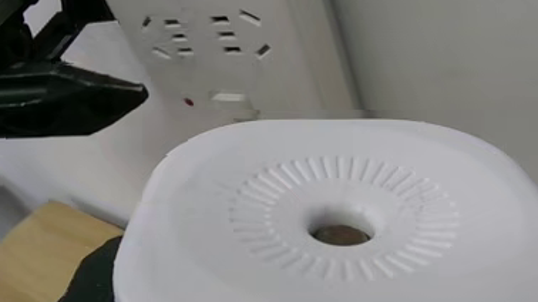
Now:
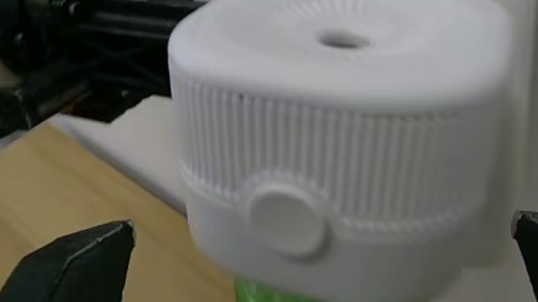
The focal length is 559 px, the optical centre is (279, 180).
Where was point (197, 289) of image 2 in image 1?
out of view
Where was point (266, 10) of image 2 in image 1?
moved
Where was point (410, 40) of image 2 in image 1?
moved
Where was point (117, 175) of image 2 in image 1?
[115, 231]
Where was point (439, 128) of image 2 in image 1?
moved
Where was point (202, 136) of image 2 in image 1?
moved
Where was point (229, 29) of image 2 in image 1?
moved
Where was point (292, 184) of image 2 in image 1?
moved
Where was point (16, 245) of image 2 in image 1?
out of view
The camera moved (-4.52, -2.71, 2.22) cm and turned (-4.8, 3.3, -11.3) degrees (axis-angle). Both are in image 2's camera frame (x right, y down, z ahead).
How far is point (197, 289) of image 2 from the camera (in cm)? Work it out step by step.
In image 1: out of view, so can't triangulate
Estimated depth ≈ 41.3 cm
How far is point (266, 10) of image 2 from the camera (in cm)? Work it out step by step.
In image 1: it moved, so can't triangulate
Estimated depth ≈ 10.3 cm
